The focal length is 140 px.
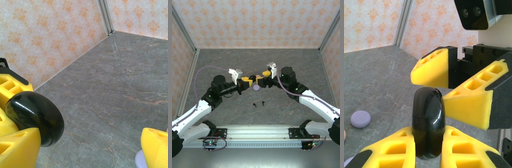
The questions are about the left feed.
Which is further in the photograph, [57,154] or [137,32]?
[137,32]

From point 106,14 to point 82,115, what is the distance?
0.60m

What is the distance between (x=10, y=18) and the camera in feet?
1.85

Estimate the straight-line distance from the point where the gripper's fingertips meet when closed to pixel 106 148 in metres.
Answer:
0.28

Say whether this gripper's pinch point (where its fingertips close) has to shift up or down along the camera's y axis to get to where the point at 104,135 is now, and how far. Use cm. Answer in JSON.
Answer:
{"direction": "down", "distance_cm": 10.4}

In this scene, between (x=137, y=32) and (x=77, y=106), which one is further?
(x=137, y=32)

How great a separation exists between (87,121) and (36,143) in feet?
1.11

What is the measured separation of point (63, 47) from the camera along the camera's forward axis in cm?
73.7

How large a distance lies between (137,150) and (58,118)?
0.920ft

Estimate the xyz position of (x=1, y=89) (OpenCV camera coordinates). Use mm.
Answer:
(-75, 5, 128)

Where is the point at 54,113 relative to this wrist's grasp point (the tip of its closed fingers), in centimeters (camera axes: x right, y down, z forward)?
(-2.6, -1.3, 0.5)

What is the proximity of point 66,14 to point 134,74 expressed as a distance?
0.46 metres

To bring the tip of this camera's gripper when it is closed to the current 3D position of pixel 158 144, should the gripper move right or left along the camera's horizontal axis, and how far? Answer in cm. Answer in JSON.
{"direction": "right", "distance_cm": 3.4}

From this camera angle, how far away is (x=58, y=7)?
64.3 centimetres

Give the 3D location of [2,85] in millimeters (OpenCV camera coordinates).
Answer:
(-77, 1, 133)

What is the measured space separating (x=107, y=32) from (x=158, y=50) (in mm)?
399

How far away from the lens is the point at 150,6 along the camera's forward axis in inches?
21.20

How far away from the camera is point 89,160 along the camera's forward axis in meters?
0.34

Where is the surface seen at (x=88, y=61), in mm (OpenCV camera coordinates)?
(21, -108, 653)

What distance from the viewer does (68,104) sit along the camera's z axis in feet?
1.65

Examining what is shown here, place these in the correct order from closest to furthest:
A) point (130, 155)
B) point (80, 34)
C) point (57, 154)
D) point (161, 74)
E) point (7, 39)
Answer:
point (130, 155) → point (57, 154) → point (161, 74) → point (7, 39) → point (80, 34)

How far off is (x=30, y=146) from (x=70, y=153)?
0.32 metres

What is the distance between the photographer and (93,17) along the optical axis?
0.75 metres

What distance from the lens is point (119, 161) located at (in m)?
0.31

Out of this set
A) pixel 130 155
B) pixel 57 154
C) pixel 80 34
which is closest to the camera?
pixel 130 155

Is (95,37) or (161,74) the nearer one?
(161,74)

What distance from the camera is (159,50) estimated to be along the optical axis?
0.51 meters
